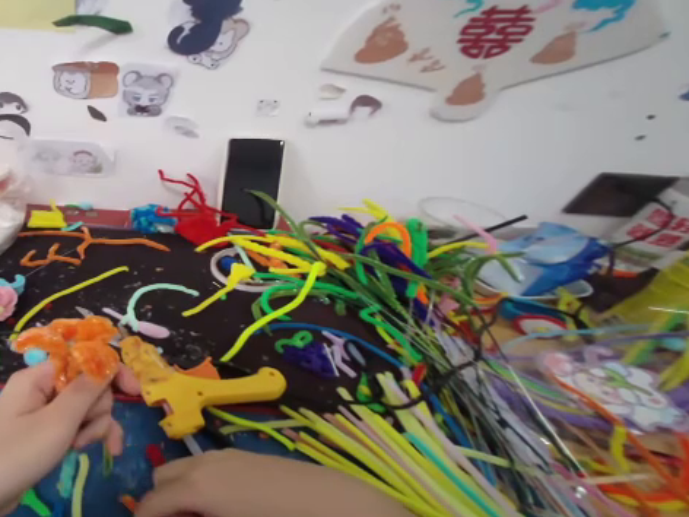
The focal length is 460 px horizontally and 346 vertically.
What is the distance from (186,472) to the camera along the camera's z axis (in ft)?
0.93

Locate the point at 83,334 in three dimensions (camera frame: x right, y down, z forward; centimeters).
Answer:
(-12.7, 5.9, 22.7)

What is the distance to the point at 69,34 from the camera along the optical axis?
41.6 cm

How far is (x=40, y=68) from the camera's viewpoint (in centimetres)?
42.9

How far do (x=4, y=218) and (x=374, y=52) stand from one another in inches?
18.95

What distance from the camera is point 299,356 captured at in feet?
1.56

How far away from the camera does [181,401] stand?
0.36 meters

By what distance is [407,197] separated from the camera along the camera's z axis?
0.74 metres

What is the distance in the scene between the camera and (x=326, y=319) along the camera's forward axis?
548 mm

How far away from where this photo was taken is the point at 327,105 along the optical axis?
23.90 inches

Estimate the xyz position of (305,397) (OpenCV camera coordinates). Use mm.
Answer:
(-34, 153, 440)

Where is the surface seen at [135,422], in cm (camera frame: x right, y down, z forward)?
(-15.1, 17.4, 35.6)

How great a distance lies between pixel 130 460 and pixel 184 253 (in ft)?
0.96

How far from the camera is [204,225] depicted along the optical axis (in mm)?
575
